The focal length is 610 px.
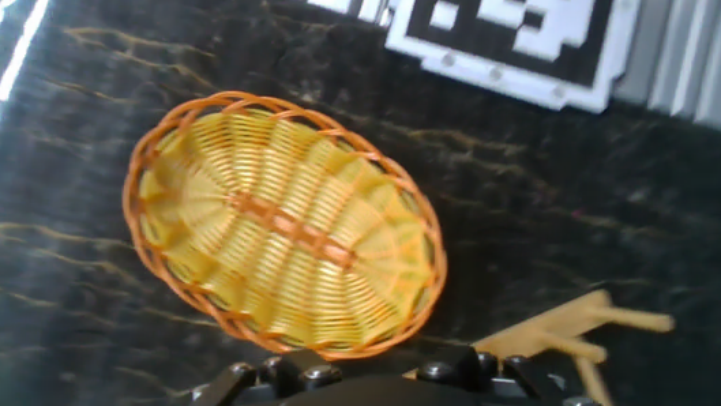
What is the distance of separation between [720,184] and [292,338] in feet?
1.116

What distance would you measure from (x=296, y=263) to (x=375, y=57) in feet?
0.537

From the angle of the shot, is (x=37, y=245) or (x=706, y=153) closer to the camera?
(x=37, y=245)

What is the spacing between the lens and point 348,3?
18.24 inches

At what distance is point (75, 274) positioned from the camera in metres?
0.430

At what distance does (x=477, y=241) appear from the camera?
0.447m

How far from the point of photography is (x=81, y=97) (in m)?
0.445

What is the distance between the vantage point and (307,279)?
423 mm

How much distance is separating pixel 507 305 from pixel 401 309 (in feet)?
0.285

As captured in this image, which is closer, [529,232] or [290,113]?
[290,113]

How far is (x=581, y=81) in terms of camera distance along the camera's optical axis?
18.09 inches

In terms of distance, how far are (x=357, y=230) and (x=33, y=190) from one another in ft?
0.735

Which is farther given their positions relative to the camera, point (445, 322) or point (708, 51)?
point (708, 51)

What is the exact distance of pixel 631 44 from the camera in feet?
1.545

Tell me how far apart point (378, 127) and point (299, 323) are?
15.1 centimetres

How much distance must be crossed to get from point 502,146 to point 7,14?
370mm

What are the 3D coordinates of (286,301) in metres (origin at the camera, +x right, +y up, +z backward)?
(-0.049, -0.066, -0.419)

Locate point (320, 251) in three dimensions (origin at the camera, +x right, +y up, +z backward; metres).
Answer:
(-0.027, -0.033, -0.426)

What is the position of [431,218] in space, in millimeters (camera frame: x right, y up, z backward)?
(46, -10, -400)

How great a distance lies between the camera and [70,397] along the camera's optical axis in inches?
16.52

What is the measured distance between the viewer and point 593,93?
18.06 inches
